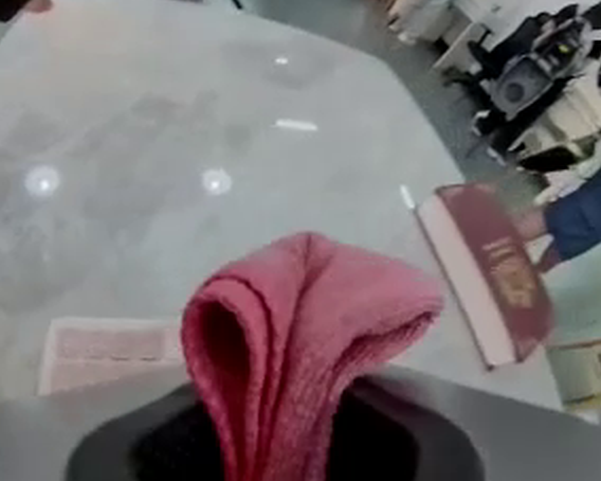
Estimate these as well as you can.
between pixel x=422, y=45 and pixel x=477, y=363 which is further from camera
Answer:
pixel x=422, y=45
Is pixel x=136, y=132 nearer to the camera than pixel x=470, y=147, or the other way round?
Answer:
pixel x=136, y=132
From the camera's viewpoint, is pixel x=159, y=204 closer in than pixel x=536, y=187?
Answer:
yes
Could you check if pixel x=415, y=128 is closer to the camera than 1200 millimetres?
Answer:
yes
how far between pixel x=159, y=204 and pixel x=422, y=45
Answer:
~3465 millimetres
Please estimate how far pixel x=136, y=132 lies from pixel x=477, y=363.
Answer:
~430 millimetres
